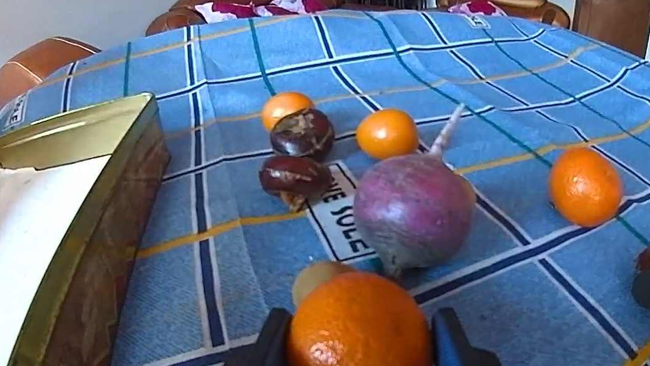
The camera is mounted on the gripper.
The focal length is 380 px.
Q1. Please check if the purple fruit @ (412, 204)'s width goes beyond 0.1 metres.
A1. no

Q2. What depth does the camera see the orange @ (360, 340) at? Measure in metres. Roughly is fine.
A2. About 0.10 metres from the camera.

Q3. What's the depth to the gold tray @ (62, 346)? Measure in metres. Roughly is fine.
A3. Close to 0.10 metres.

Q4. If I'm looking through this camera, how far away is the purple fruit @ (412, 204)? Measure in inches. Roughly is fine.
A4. 6 inches.

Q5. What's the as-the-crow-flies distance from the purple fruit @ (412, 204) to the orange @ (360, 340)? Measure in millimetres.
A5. ~65 millimetres

